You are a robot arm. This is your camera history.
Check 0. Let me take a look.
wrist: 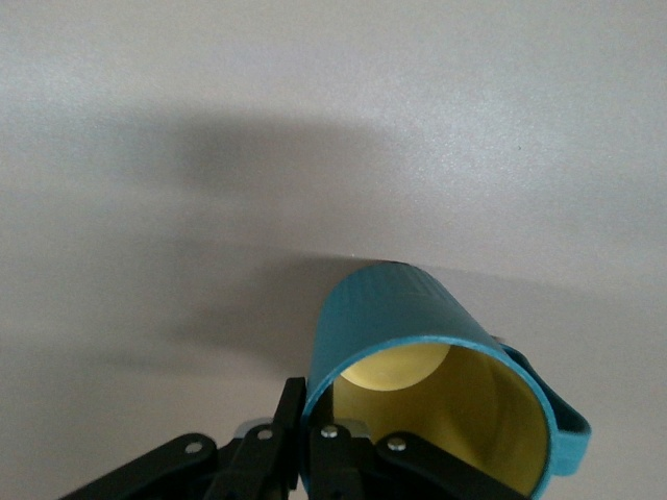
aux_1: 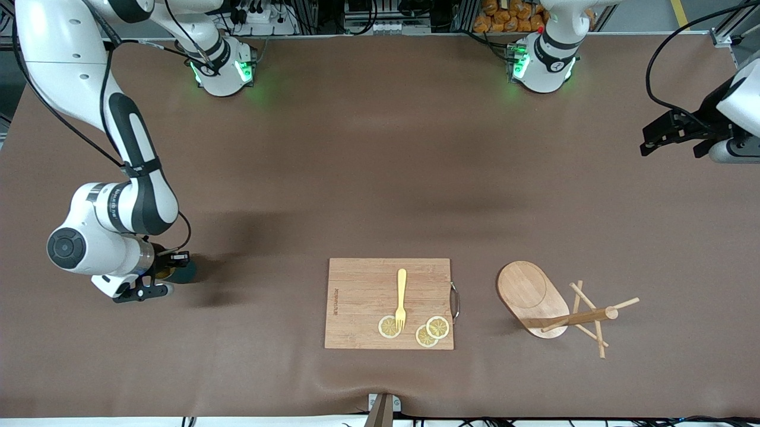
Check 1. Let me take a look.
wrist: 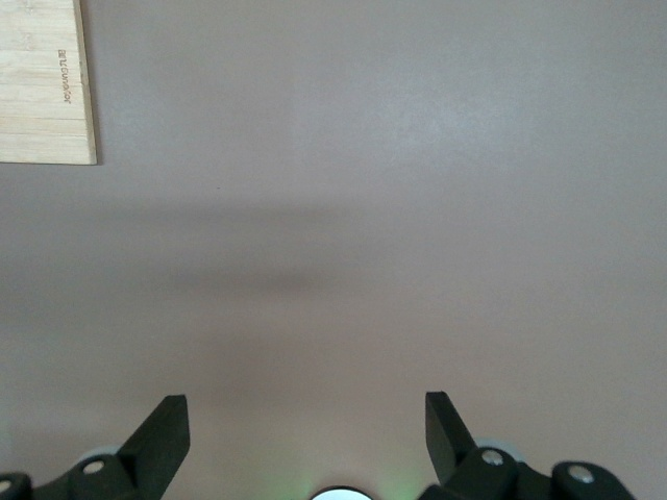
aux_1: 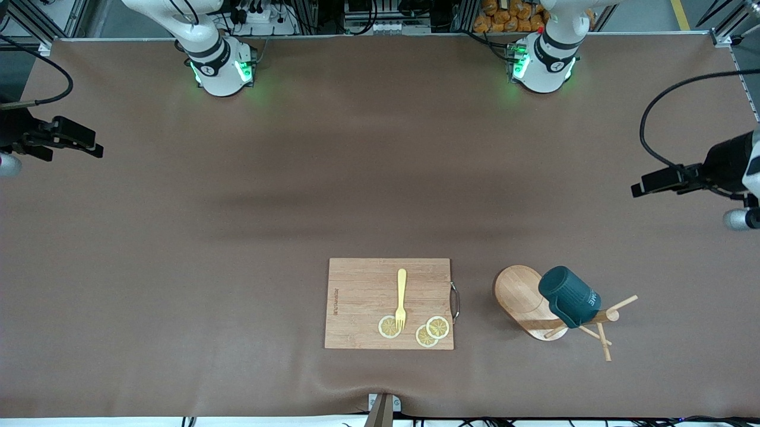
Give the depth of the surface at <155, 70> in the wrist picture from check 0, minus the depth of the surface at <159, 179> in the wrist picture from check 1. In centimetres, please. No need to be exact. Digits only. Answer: -41
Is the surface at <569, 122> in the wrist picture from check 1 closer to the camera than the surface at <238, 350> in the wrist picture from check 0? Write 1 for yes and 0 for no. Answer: 0
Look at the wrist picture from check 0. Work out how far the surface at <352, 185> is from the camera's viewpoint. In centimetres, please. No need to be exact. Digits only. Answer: 20
